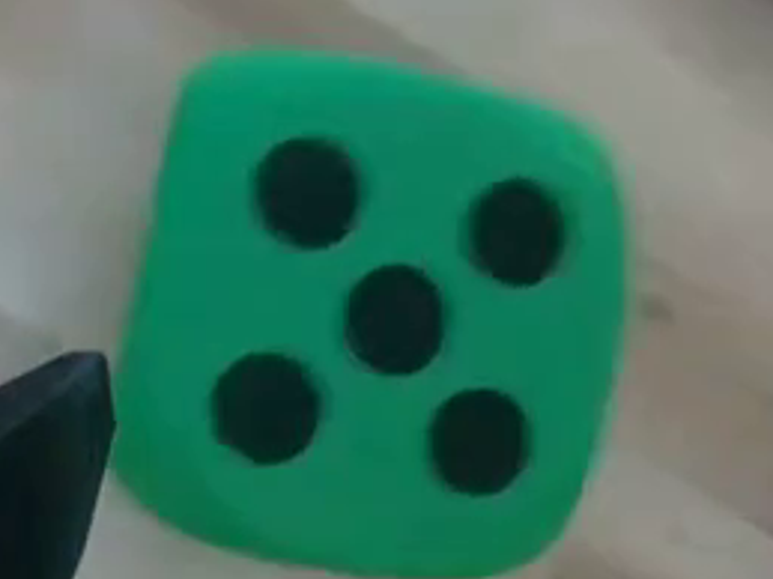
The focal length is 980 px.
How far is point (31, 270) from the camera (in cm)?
21.6
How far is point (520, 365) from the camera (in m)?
0.151
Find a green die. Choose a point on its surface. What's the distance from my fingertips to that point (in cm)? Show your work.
Where the fingertips would meet: pixel (486, 402), depth ≈ 10.9 cm
Green die: pixel (368, 362), depth ≈ 14.7 cm
Forward = object depth - fingertip depth = 14.7 - 10.9 = 3.8 cm
Right of the fingertips ≈ -1.4 cm
Down from the fingertips ≈ 0.0 cm
Total distance = √(forward² + right² + down²) = √(3.8² + (-1.4)² + 0.0²) = 4.0 cm
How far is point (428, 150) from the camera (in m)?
0.149
